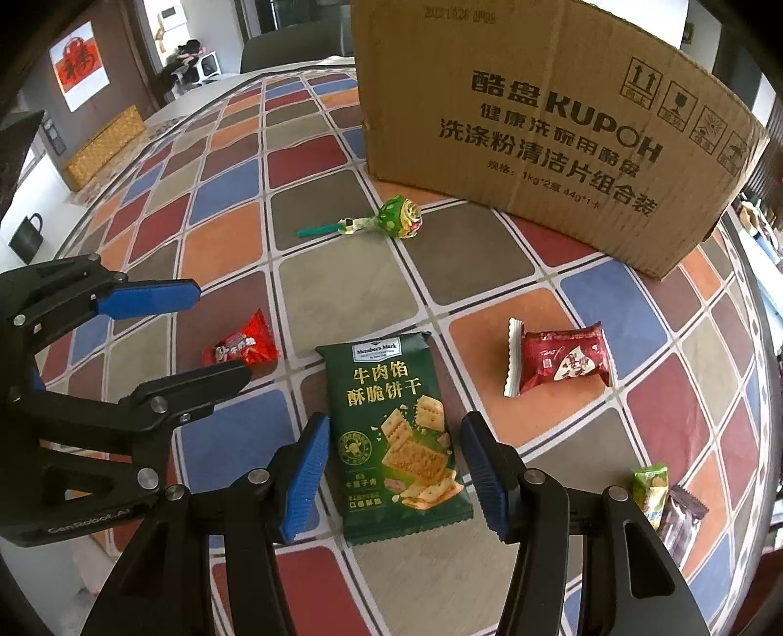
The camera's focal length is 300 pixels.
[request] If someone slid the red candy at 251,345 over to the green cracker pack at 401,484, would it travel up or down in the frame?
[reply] down
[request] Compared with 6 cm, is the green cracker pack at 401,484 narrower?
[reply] yes
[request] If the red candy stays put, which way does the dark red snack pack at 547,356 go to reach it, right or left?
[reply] left
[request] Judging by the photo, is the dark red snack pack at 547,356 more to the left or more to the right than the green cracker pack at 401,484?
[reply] right
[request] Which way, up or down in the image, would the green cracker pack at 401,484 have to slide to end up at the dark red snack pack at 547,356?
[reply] up
